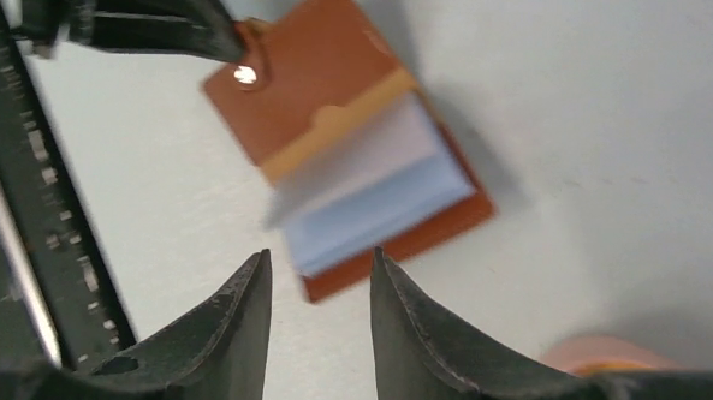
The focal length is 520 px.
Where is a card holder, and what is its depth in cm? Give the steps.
Pixel: (319, 90)
Opposite edges: (283, 18), (405, 258)
Span in pixels = √((405 - 283)² + (258 - 18)²) = 269 px
Actual span ≈ 13.8 cm
Distance = focal length · actual span / span in pixels = 520 · 13.8 / 269 = 26.7 cm
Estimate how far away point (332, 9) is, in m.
0.262
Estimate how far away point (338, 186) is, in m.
0.264
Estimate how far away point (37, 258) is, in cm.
36.1
